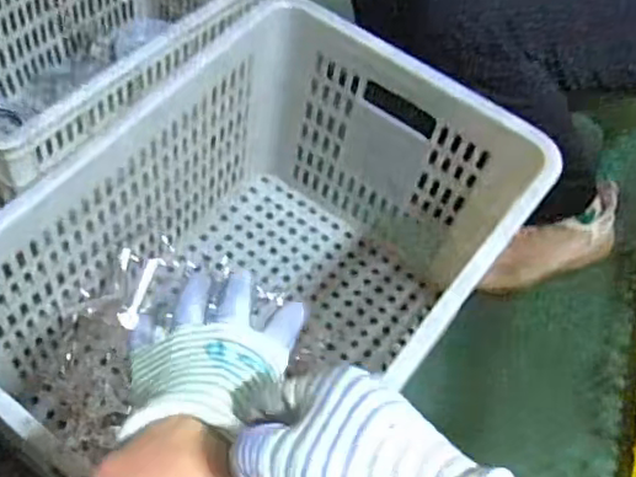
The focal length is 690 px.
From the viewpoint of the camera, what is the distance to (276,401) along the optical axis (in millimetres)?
338

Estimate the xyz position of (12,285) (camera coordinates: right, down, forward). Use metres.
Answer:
(-0.284, 0.044, 0.615)

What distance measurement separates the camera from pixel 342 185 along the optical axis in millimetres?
916

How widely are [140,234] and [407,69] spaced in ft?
1.108

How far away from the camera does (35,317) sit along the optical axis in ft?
2.230

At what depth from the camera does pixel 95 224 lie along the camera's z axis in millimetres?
681

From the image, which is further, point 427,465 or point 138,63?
point 138,63

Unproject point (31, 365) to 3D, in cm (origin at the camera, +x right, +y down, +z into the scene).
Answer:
(-31.5, 13.9, 72.1)

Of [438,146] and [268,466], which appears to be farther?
[438,146]

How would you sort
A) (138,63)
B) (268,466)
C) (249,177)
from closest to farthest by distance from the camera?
(268,466) < (138,63) < (249,177)

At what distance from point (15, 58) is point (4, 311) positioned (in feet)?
1.508

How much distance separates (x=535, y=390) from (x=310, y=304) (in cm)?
30.2

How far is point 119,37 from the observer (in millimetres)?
1057

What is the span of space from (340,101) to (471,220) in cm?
20.2

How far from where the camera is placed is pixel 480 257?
62.4 cm

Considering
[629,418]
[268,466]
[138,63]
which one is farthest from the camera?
[629,418]

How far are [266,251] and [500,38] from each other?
0.363 m

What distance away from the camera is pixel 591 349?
3.000ft

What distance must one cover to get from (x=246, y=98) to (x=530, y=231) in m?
0.392

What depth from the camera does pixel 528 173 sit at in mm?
724

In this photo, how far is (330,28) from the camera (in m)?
0.769

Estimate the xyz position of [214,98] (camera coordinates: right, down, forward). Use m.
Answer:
(-0.115, -0.149, 0.761)

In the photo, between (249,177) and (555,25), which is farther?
(249,177)
